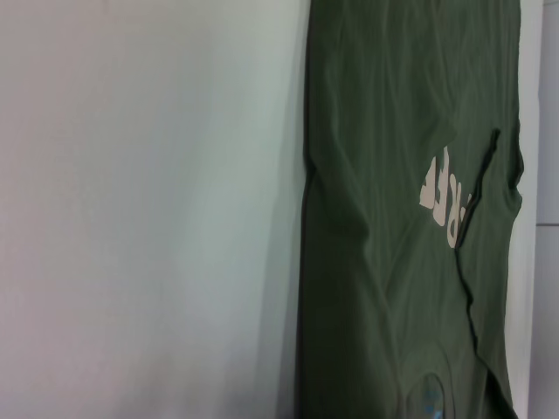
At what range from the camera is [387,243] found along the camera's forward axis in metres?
0.25

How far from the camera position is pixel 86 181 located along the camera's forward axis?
0.353 ft

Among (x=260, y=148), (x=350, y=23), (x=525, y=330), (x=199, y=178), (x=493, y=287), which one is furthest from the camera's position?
(x=525, y=330)

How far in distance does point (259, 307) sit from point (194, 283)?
3.3 cm

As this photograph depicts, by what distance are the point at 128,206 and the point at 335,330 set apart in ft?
0.30

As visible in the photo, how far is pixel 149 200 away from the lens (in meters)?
0.12

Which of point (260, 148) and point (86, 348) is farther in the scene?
point (260, 148)

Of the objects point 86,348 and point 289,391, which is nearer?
point 86,348

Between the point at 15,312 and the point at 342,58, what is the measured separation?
0.472 ft

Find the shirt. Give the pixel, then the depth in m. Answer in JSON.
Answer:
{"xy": [392, 218], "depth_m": 0.259}

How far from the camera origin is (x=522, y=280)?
0.69 m

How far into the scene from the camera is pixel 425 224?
307mm

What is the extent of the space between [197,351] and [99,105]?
0.217 ft

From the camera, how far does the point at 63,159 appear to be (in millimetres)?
103

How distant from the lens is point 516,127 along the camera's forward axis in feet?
1.90

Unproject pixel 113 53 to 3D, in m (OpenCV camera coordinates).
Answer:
(-0.034, -0.034, 0.114)

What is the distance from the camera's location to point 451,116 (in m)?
0.34

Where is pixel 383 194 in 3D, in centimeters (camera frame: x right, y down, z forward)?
(5.0, -0.8, 24.3)
